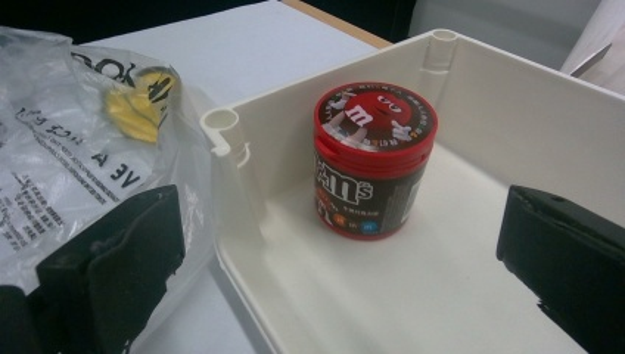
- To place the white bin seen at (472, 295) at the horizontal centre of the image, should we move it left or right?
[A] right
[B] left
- B
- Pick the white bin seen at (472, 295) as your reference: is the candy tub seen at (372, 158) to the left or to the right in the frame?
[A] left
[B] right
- A
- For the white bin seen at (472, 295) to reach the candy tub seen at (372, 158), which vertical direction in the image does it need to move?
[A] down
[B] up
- B
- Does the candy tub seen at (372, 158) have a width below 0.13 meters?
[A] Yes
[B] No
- A
